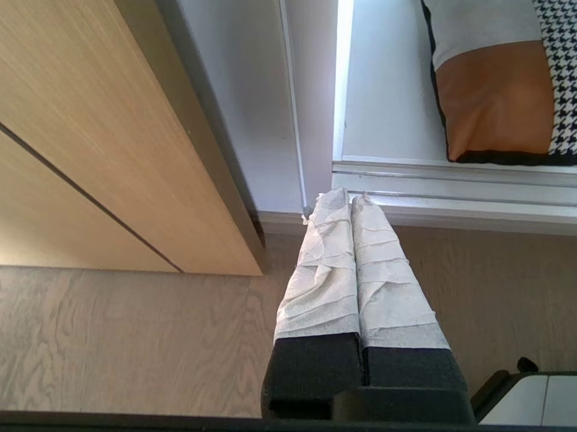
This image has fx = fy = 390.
does the tan wood-grain cabinet near [44, 132] sit further than 0.19 metres away from the lens
Answer: Yes.
For the log: distance between the spot at [497, 48] and the tan wood-grain cabinet near [44, 132]? No need to be exact.
Answer: 0.72 metres.
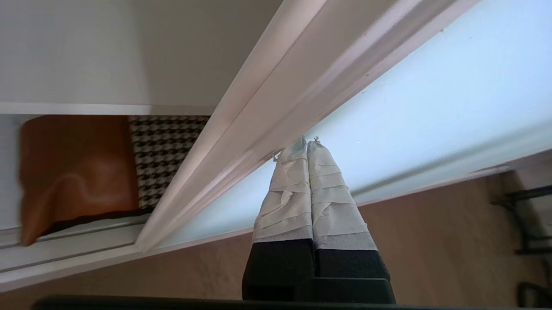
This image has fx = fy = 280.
does the cushion near [78, 172] sit further than 0.3 metres away from the lens
Answer: Yes.
For the log: distance between the bottom shelf near [10, 176] and the cushion near [78, 172]? No need to be exact.
Answer: 0.17 metres.
